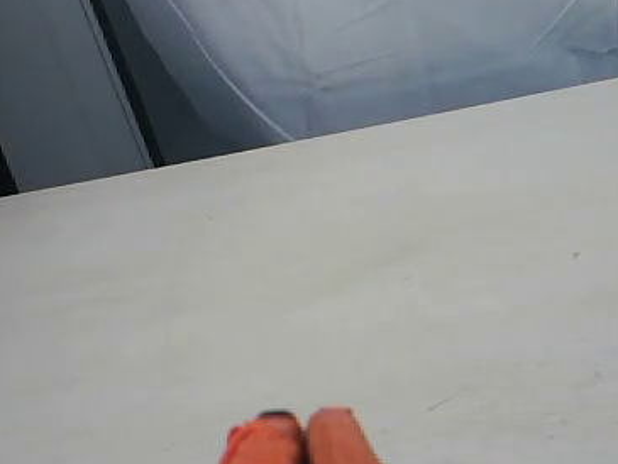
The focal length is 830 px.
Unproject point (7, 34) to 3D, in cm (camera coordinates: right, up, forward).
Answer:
(-37.4, 24.4, 104.0)

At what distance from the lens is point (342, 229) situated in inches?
22.81

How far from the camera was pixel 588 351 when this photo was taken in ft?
1.364

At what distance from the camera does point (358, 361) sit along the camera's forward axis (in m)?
0.446

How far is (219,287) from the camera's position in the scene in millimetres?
547

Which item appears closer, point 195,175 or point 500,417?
point 500,417

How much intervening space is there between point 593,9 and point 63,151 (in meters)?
0.691

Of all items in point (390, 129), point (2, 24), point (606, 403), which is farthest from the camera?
point (2, 24)

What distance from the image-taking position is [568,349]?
420mm

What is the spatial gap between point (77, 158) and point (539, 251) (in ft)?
2.533

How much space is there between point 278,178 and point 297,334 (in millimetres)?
225

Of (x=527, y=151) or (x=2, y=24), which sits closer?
(x=527, y=151)

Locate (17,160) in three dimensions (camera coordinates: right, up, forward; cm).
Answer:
(-39.2, 9.7, 112.1)

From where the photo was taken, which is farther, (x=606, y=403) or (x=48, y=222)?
(x=48, y=222)

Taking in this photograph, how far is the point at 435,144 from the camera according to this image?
0.666 m

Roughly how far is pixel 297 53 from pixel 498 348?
439mm

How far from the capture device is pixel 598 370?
40.2cm

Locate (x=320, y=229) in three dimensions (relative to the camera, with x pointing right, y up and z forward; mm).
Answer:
(8, 2, 586)

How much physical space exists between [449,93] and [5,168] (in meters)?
0.446

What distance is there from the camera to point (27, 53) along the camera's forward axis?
105.3 cm

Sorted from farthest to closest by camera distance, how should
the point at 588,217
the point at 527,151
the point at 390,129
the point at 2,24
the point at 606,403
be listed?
1. the point at 2,24
2. the point at 390,129
3. the point at 527,151
4. the point at 588,217
5. the point at 606,403

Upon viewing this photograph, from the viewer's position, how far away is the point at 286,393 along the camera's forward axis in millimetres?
436

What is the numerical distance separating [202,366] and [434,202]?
209 mm
